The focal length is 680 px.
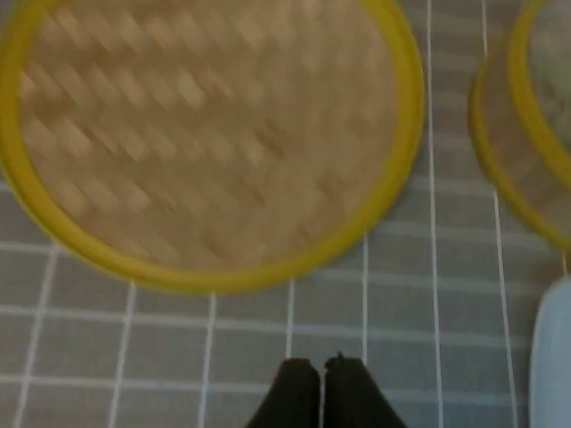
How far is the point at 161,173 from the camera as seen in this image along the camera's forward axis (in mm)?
425

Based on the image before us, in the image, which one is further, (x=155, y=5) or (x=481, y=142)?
(x=481, y=142)

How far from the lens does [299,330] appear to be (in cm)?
40.9

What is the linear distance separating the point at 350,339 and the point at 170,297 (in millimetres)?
112

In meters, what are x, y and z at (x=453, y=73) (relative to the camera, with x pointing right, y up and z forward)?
(0.128, 0.107, 0.520)

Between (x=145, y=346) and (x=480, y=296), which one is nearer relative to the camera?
(x=145, y=346)

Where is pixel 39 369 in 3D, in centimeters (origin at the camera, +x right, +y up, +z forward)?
(-13.4, -8.5, 37.4)

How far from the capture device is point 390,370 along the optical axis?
409 mm

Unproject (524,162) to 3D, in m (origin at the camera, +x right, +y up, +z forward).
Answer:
(0.157, 0.034, 0.441)

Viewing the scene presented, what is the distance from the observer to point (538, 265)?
458 mm

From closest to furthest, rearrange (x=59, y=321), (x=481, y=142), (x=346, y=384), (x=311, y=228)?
1. (x=346, y=384)
2. (x=59, y=321)
3. (x=311, y=228)
4. (x=481, y=142)

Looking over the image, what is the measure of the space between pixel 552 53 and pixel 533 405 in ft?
0.808

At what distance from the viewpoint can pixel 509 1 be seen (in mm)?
566

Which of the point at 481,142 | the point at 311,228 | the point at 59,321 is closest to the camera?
the point at 59,321

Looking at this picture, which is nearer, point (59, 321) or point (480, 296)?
point (59, 321)

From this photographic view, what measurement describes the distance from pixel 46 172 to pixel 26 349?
0.338ft

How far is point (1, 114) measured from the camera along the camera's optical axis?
0.399 metres

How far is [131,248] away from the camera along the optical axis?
0.405m

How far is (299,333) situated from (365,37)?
0.638 feet

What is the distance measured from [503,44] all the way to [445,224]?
130 mm

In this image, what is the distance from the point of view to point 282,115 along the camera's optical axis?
442 millimetres

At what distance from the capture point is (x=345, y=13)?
17.51 inches

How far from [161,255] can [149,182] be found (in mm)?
48
